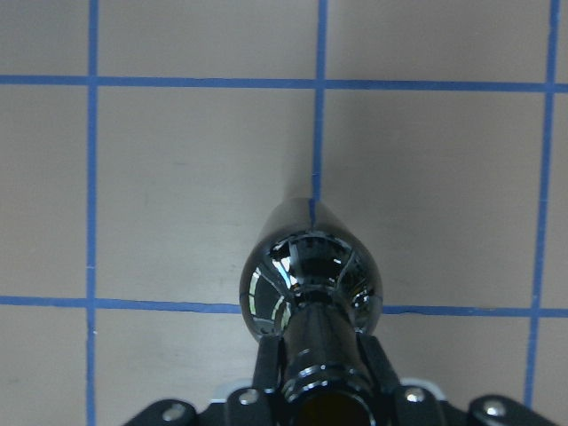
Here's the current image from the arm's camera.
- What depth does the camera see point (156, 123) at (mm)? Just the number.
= 436
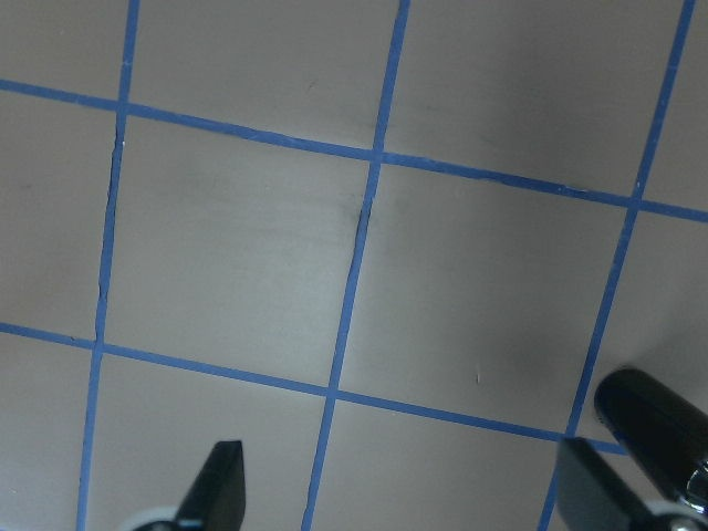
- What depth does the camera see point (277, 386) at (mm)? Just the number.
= 517
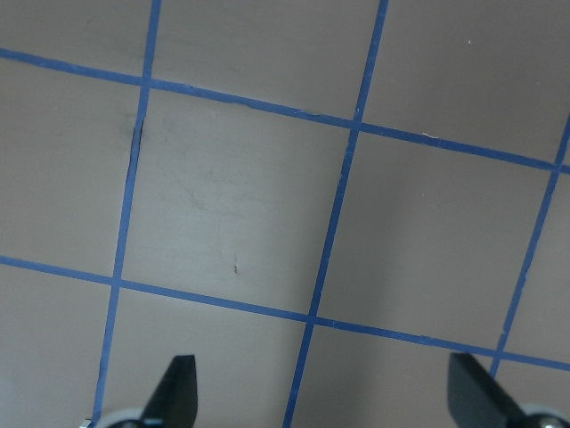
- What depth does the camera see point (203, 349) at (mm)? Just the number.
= 512
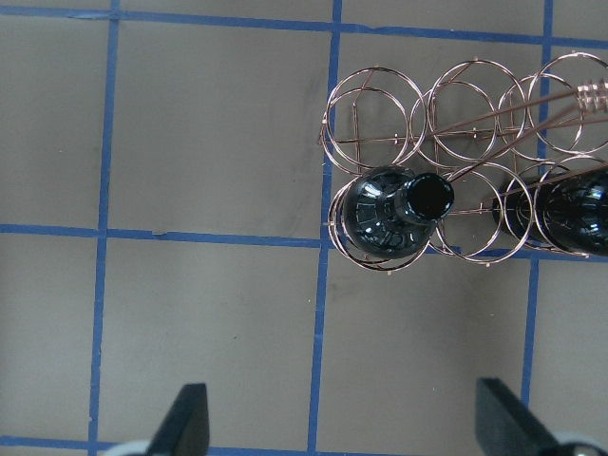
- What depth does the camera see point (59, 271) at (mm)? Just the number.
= 481
